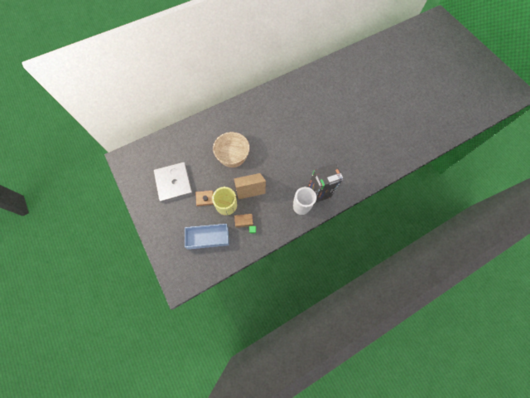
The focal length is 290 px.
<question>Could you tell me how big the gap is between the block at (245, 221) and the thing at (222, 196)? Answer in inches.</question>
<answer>0.7</answer>
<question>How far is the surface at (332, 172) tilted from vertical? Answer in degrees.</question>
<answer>90</answer>
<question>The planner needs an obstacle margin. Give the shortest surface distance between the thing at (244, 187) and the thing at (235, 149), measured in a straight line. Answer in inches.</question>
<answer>1.7</answer>
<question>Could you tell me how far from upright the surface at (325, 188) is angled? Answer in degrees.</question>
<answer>1</answer>
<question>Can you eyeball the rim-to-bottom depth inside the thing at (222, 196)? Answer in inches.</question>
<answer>2.8</answer>
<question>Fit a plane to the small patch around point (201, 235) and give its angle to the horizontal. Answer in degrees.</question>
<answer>0</answer>
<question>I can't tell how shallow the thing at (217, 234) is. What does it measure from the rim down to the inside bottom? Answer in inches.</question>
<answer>1.4</answer>
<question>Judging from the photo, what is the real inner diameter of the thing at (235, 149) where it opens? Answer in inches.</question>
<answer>5.1</answer>
